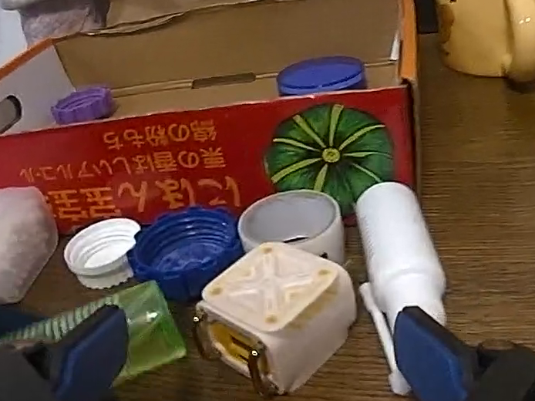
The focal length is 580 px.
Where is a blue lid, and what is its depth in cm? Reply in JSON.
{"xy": [323, 75], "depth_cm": 41.0}
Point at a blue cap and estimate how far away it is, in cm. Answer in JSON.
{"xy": [183, 249], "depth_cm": 25.3}
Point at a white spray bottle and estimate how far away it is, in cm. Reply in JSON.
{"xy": [395, 249], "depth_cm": 21.0}
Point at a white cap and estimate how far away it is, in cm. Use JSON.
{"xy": [102, 249], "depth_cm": 27.3}
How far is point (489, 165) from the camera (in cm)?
29.6
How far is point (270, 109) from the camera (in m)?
0.248
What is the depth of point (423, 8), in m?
0.502
